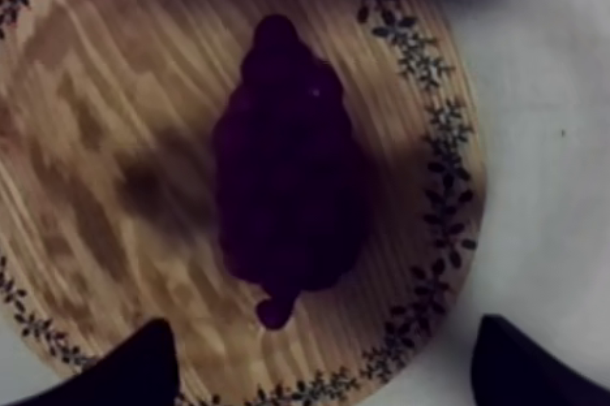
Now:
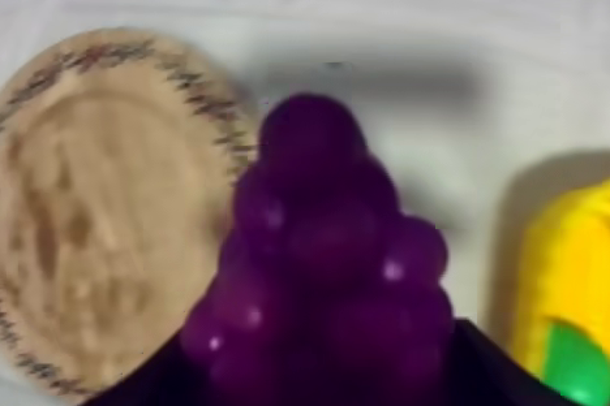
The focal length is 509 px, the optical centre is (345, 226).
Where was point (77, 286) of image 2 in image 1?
[164, 273]
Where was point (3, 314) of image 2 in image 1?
[74, 348]
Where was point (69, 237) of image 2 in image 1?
[126, 208]
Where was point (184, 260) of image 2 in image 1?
hidden
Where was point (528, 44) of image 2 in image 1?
out of view
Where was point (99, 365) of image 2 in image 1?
[236, 366]
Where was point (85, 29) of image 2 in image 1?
out of view
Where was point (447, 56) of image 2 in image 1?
out of view
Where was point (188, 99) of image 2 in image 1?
out of view
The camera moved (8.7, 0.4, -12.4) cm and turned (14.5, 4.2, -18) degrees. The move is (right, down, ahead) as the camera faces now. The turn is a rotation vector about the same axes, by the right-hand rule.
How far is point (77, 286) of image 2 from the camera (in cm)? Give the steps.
In image 1: (164, 273)
Lens distortion: too large to triangulate
Depth by eye ≈ 36.4 cm
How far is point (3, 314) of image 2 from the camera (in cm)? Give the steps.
In image 1: (74, 348)
Lens distortion: too large to triangulate
Depth by eye ≈ 36.7 cm
